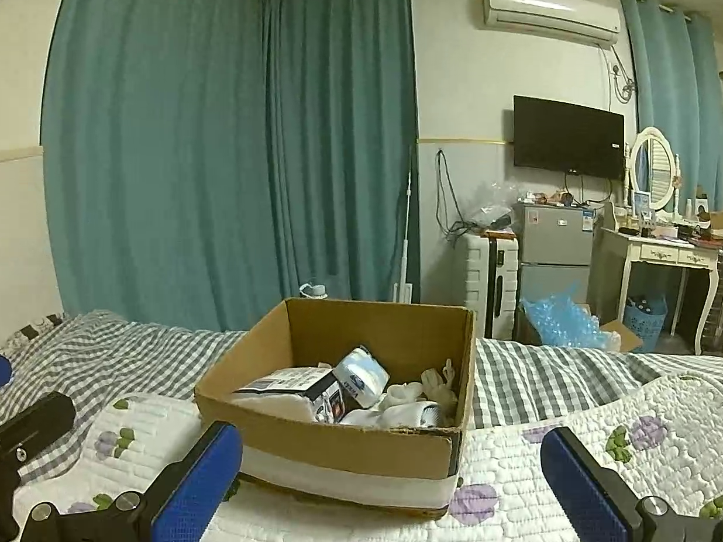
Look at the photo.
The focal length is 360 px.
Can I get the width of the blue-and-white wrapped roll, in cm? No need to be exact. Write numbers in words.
six centimetres
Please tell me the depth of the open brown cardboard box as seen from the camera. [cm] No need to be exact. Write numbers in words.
twenty-four centimetres
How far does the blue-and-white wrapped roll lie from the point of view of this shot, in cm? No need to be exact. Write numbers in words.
thirty-six centimetres
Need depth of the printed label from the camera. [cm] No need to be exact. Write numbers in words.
twenty-nine centimetres
